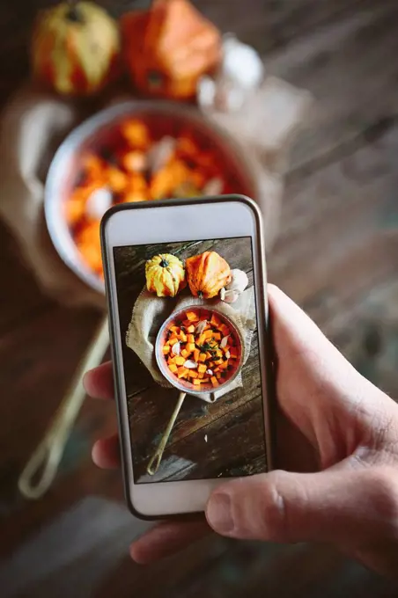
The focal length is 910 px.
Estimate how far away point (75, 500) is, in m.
0.513
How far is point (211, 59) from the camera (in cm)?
50.5
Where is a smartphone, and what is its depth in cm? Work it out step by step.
Pixel: (188, 348)
Edge pixels: (186, 200), (191, 512)
Apparent size = sqrt((191 - 186)**2 + (512 - 200)**2) = 312 px
Actual size ~ 13.6 cm
Depth = focal length * actual size / apparent size = 910 * 13.6 / 312 = 39.7 cm
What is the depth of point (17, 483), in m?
0.509
